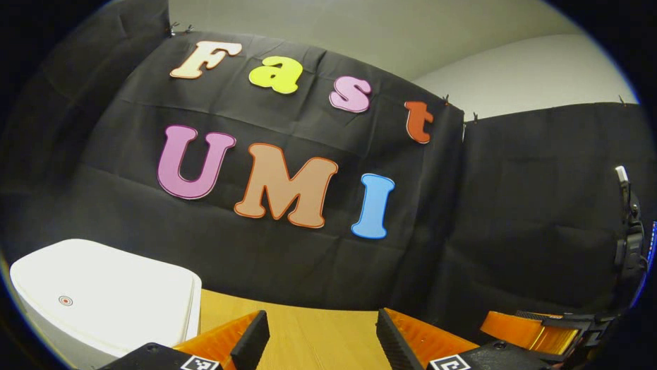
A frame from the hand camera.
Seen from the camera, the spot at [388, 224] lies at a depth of 905 mm.
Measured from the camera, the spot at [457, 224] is 932 mm away.
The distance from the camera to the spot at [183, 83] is 723 mm.
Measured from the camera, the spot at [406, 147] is 989 mm away.
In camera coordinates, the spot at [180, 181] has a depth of 704 mm.
